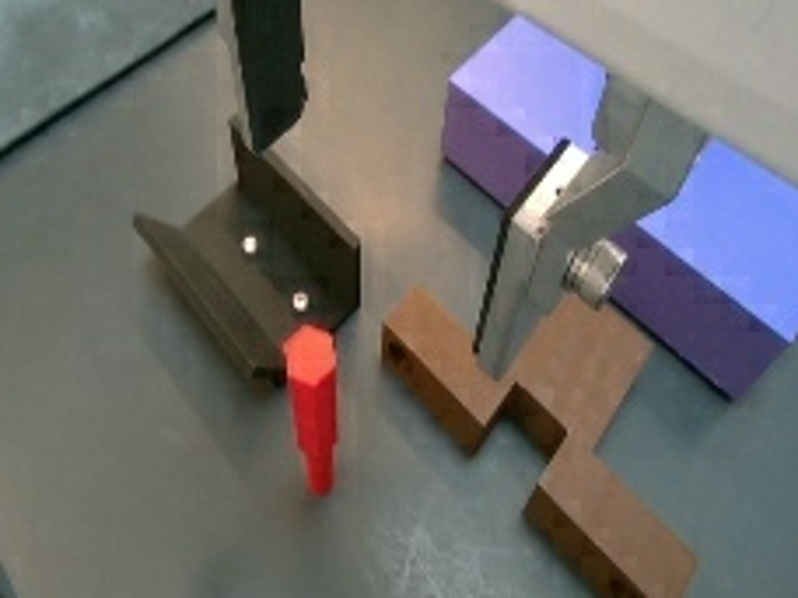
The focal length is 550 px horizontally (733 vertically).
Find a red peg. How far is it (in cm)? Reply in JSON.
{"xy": [316, 410], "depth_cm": 23.5}
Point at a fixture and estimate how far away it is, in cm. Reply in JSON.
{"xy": [253, 271], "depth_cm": 36.2}
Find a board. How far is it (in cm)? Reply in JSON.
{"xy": [533, 103], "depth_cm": 36.3}
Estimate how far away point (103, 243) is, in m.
0.382
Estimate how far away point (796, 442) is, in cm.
31.8
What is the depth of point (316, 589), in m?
0.283
